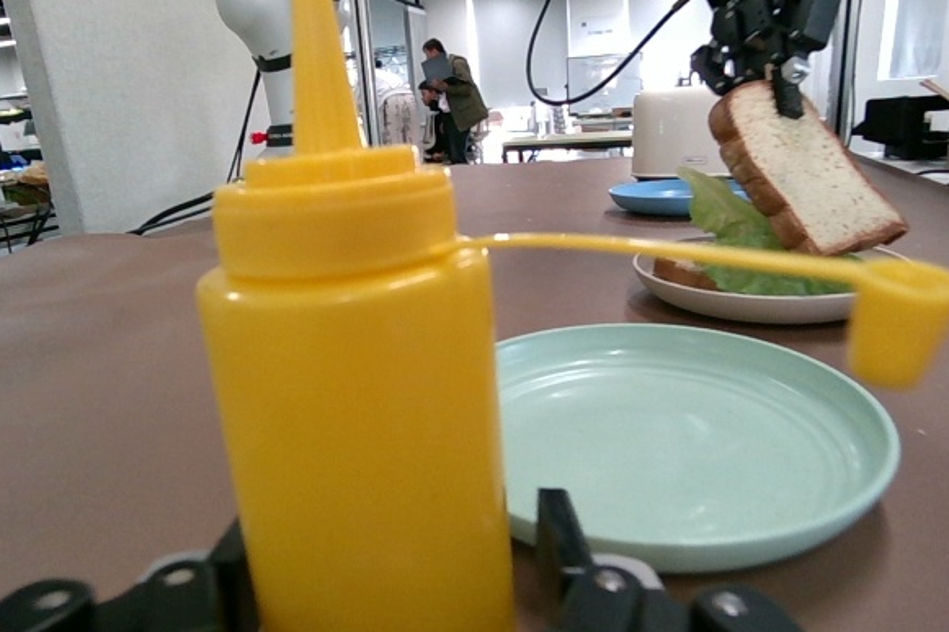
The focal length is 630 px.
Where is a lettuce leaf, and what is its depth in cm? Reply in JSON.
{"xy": [721, 213], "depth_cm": 47.3}
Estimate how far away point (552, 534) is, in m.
0.128
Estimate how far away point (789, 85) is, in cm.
45.0
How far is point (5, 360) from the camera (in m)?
0.462
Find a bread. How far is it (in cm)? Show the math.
Position in the image: (793, 167)
Edges: (731, 92), (858, 250)
Size in pixels = sqrt((858 - 731)^2 + (250 - 92)^2) = 203 px
Actual size: about 13.8 cm
Distance from the camera = focal length * actual size / size in pixels = 630 * 13.8 / 203 = 42.8 cm
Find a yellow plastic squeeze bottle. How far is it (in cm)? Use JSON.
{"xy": [350, 330], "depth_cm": 8.6}
